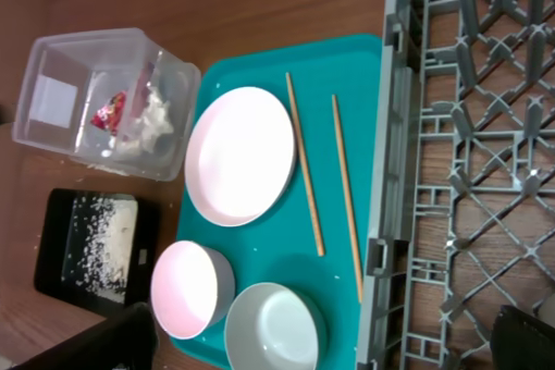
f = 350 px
* **sideways offset of the bowl seen at 193,283 from fingertips:** left 17.6 centimetres
* **the bowl seen at 193,283 distance from viewpoint:** 47.3 centimetres
